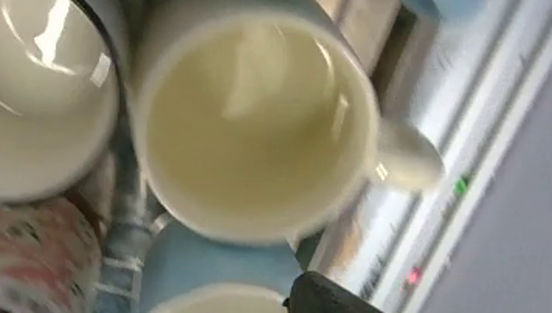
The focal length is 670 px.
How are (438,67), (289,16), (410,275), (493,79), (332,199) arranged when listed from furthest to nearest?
(410,275), (493,79), (438,67), (332,199), (289,16)

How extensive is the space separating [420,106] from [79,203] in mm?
178

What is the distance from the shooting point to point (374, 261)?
40.3cm

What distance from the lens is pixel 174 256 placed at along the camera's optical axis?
27.3 cm

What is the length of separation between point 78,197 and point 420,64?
0.182 m

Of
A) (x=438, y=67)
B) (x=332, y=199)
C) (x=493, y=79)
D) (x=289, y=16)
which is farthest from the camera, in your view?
(x=493, y=79)

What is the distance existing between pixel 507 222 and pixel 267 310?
18.9cm

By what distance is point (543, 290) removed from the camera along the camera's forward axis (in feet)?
1.173

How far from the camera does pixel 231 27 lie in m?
0.233

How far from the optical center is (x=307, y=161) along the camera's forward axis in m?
0.277

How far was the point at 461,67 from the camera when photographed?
1.181ft

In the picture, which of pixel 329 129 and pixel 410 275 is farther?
pixel 410 275

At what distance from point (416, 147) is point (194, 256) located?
0.100 m

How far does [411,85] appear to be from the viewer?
34.2cm

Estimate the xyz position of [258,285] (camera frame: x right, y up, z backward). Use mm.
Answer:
(-7, -48, -250)

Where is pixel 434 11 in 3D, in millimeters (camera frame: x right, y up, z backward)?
(56, 53, -267)

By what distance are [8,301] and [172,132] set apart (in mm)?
89

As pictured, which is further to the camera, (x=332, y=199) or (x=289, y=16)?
(x=332, y=199)

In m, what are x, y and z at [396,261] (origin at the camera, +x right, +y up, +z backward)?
(0.067, -0.061, -0.408)

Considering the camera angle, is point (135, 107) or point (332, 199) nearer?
point (135, 107)

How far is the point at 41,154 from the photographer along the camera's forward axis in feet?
0.796

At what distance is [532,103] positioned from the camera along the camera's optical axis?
391mm

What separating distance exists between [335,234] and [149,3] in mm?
161
